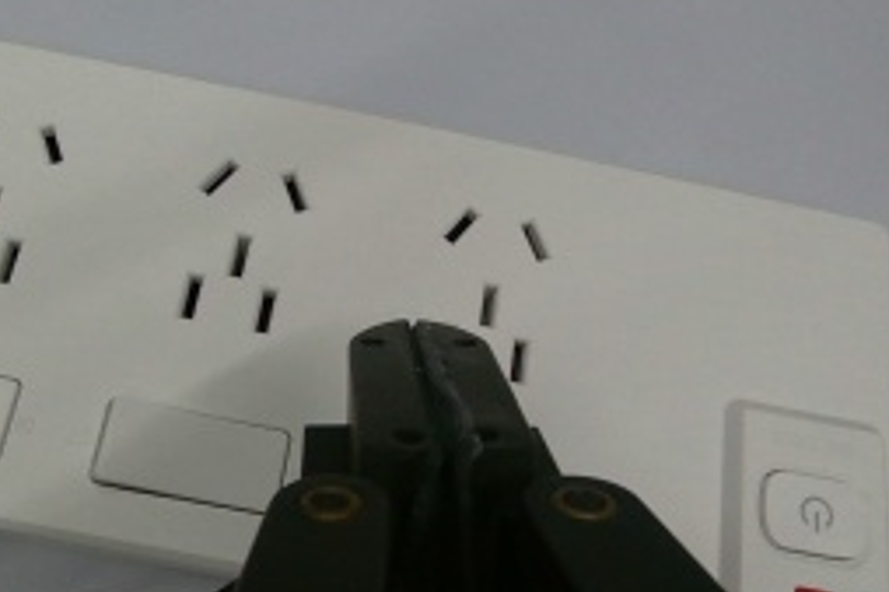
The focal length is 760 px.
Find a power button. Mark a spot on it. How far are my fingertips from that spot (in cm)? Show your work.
Where the fingertips would meet: pixel (425, 432), depth ≈ 11.4 cm
Power button: pixel (810, 502), depth ≈ 12.6 cm
Forward = object depth − fingertip depth = 12.6 − 11.4 = 1.2 cm
Right of the fingertips ≈ 6.5 cm
Down from the fingertips ≈ 1.3 cm
Total distance = √(forward² + right² + down²) = √(1.2² + 6.5² + 1.3²) = 6.7 cm
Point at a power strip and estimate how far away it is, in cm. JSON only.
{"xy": [29, 267], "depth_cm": 12.8}
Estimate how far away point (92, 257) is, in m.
0.129
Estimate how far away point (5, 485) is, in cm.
11.7
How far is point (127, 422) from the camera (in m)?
0.121
